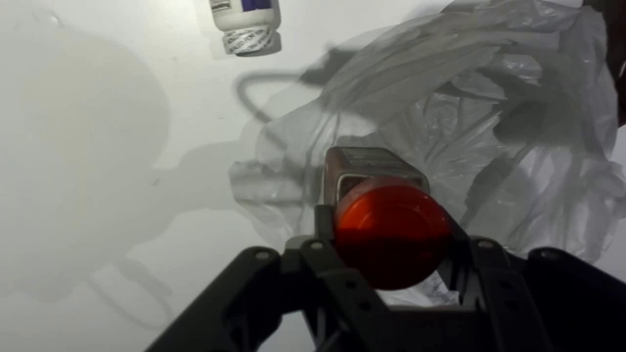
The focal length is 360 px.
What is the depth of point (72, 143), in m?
0.335
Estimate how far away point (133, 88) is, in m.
0.320
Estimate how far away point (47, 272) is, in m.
0.382
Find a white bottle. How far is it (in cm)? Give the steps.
Location: (242, 16)
Edges: (217, 27), (272, 27)
Apparent size = 272 - 217 = 55 px
Real size: about 4.2 cm
Depth = focal length * real size / apparent size = 360 * 4.2 / 55 = 27.5 cm
